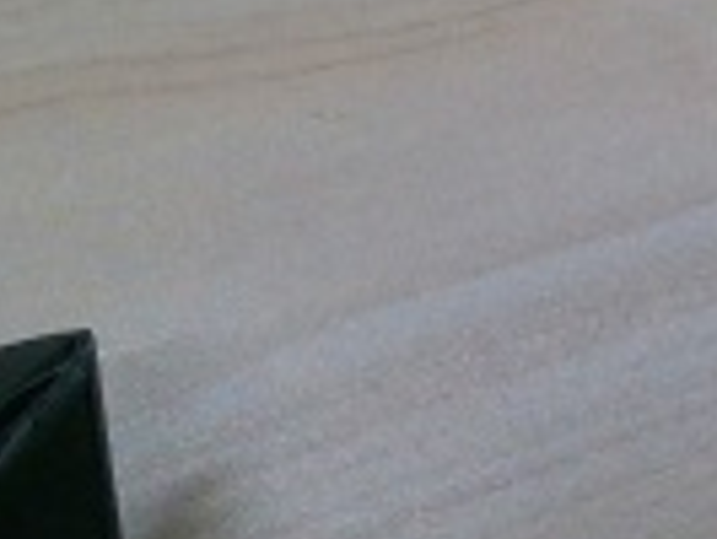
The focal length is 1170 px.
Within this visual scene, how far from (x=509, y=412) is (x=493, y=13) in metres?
0.046

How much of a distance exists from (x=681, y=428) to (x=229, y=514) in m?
0.040

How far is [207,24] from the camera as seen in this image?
0.431 ft

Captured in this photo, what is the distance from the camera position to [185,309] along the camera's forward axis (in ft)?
0.376

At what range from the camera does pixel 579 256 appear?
11.1cm

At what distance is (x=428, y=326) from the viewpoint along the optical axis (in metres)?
0.110

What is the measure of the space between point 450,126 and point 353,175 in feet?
0.036

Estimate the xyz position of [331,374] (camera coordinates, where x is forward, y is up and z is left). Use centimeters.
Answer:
(10.9, -1.0, 0.2)

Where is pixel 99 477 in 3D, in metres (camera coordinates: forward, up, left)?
(0.087, -0.015, 0.018)

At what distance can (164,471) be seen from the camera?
0.107 meters

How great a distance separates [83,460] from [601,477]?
1.67 inches

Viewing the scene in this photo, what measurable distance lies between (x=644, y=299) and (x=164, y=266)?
0.046 meters

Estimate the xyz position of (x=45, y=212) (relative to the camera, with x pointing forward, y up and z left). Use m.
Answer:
(0.123, 0.005, 0.030)

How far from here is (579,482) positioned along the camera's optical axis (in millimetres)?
100

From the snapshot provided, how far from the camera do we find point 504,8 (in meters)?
0.127

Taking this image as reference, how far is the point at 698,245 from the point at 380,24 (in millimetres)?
42

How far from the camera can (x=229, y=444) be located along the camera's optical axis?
107 millimetres

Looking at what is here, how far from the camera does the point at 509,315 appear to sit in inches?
4.29
